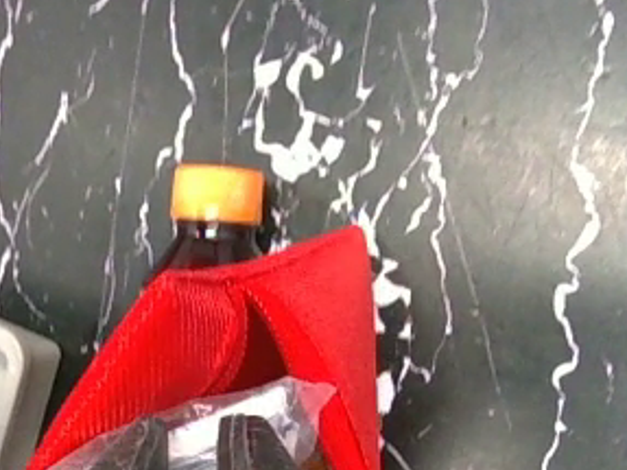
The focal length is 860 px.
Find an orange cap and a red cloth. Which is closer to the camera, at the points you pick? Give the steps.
Orange cap: at (208, 193), depth: about 25.9 cm
Red cloth: at (215, 331), depth: about 16.5 cm
Compare the depths: 16.5 < 25.9
Answer: red cloth
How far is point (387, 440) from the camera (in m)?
0.280
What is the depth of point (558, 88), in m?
0.253
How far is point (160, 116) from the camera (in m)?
0.300
